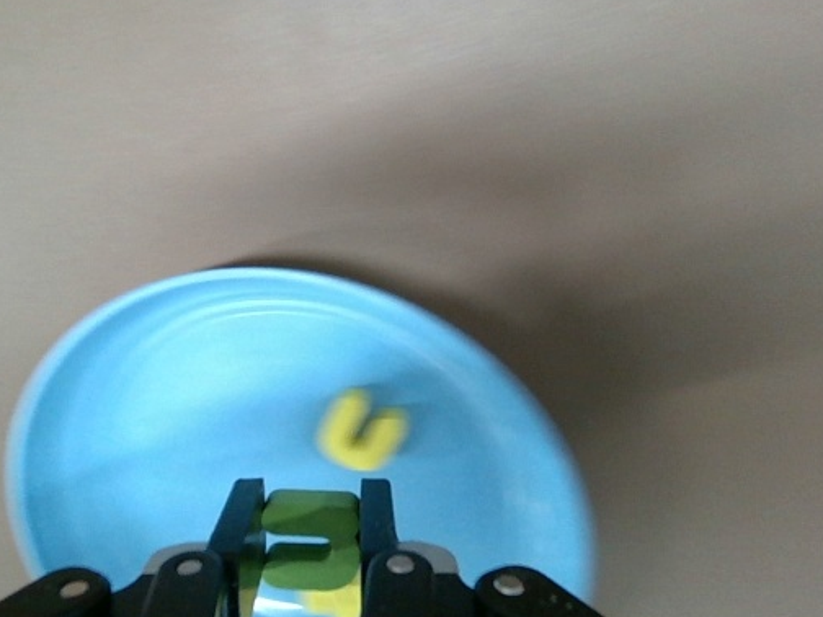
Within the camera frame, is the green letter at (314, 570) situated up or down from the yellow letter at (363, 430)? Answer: down
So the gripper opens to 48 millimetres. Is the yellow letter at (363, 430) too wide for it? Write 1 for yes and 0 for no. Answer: 0
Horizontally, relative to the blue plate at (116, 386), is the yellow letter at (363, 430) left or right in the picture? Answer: right
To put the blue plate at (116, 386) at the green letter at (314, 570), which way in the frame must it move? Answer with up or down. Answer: down
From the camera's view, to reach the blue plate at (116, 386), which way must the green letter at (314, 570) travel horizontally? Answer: left
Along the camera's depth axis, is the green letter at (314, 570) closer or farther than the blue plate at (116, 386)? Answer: closer
